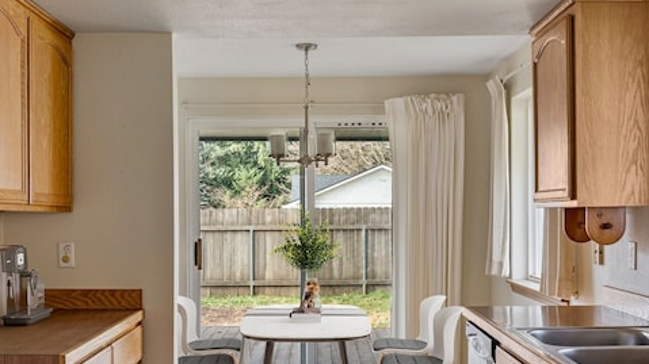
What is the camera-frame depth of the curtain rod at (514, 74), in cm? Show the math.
Edges: (501, 81), (527, 64)
True span parallel to the image plane ≈ 20.1 cm
Span in pixels = √((527 − 501)² + (81 − 64)²) = 31 px
Focal length ≈ 720 px
Distance = focal length × true span ÷ span in pixels = 720 × 20.1 ÷ 31 = 466.8 cm
